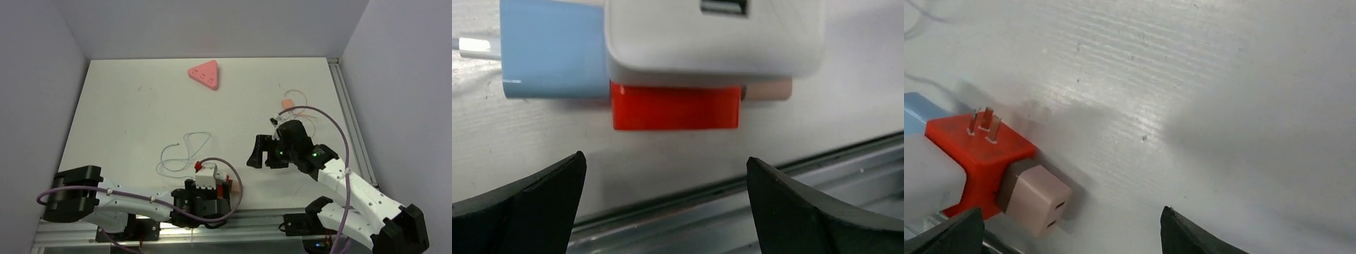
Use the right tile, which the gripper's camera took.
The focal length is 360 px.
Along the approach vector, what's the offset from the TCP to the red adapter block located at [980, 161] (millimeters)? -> about 72 millimeters
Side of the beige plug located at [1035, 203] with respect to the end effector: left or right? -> left
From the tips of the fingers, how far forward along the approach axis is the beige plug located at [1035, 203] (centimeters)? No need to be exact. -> about 6 centimeters
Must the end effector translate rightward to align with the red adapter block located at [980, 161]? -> no
